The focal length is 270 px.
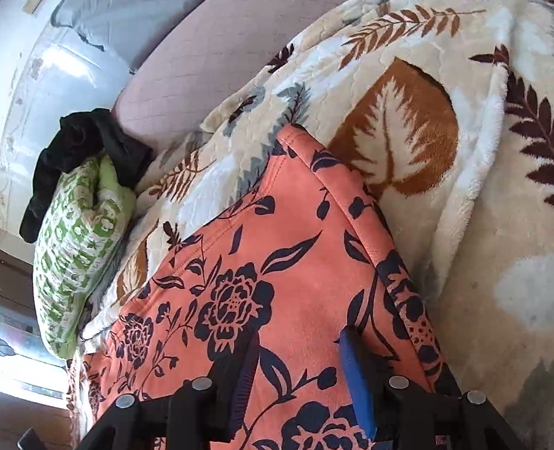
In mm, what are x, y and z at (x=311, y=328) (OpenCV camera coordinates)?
(16, 51, 122)

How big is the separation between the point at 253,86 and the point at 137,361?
40.3 centimetres

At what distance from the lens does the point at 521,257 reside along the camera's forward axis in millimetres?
86

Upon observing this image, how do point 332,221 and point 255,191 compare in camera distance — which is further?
point 255,191

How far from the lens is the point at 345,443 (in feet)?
0.263

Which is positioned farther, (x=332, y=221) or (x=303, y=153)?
(x=303, y=153)

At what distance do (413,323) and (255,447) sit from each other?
0.107 m

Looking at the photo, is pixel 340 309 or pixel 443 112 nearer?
pixel 340 309

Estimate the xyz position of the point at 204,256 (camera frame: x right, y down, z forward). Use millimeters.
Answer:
(-64, 26, 227)

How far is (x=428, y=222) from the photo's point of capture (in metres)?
0.131

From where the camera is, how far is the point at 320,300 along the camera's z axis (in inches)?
4.97

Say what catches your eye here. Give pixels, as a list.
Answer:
- blanket (530, 218)

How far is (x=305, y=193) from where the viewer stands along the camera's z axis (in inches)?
6.54

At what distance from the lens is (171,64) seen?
1.203 feet

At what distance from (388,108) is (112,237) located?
44.5cm

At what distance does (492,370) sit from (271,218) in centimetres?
16.1

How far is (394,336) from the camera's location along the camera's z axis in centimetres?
8.8

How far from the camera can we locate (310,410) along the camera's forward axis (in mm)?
100
